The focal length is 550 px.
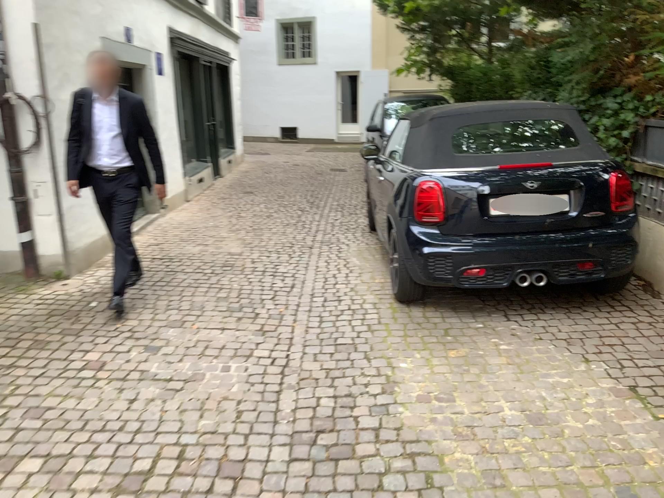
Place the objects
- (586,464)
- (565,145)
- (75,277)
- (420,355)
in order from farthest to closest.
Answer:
1. (75,277)
2. (565,145)
3. (420,355)
4. (586,464)

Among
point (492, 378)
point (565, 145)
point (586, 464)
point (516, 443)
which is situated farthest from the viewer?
point (565, 145)

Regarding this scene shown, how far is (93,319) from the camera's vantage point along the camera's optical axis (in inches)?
145

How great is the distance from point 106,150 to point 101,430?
2.13m

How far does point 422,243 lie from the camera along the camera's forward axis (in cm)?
362

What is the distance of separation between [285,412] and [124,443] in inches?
28.7

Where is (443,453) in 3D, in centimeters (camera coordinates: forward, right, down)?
(229, 49, 85)

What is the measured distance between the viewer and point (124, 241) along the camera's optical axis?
4.11 m

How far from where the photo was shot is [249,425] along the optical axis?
255 centimetres

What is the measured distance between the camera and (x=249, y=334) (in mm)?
3488

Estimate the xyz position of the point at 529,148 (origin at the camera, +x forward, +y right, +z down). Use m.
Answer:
(3.64, 1.34, -0.67)

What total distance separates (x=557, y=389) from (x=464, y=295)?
4.04 ft

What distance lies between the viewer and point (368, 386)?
9.30 ft

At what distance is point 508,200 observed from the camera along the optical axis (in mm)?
3557

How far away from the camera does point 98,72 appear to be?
12.3ft

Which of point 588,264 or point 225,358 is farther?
point 588,264

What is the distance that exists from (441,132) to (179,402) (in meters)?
2.41

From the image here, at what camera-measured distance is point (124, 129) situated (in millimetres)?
3912

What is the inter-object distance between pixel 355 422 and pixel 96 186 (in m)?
2.66

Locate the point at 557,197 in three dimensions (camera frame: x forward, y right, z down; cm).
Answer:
(357, 150, -34)

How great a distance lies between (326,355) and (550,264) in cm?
163

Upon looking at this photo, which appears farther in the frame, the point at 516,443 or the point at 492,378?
the point at 492,378

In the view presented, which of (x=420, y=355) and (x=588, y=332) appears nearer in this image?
(x=420, y=355)
